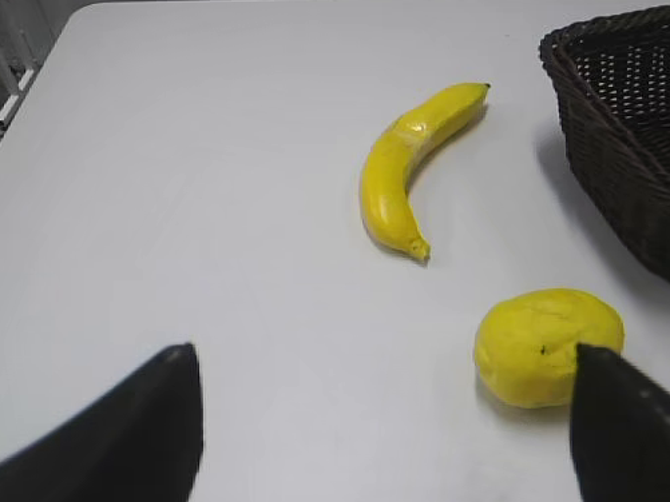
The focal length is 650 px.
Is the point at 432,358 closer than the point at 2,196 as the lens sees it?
Yes

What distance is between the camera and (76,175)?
21.38 inches

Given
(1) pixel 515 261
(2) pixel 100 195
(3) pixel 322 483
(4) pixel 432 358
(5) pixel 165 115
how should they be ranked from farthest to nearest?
(5) pixel 165 115 > (2) pixel 100 195 > (1) pixel 515 261 > (4) pixel 432 358 > (3) pixel 322 483

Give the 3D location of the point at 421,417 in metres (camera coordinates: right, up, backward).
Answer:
(0.050, -0.095, -0.379)

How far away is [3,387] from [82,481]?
1.259 ft

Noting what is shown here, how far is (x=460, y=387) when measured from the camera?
38.8 cm

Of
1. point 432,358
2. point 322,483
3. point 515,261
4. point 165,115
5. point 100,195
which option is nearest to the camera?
point 322,483

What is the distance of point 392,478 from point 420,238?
0.523 ft

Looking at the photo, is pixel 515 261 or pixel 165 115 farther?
pixel 165 115

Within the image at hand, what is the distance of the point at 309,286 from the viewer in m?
0.447

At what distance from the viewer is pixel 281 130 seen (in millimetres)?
560

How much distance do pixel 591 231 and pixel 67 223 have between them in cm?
38.4

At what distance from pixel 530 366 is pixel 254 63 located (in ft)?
1.366

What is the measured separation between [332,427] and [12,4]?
1631 millimetres

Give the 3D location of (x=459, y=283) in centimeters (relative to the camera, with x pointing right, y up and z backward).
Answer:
(8.3, -2.2, -43.7)

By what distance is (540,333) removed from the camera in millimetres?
341

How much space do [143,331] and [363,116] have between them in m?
0.257

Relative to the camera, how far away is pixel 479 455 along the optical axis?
1.184 feet

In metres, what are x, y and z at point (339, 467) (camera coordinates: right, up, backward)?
(0.003, -0.118, -0.365)

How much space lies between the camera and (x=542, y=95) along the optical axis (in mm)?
560

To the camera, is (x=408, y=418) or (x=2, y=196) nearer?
(x=408, y=418)

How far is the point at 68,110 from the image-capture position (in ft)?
1.976

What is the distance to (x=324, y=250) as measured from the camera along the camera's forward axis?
18.39 inches
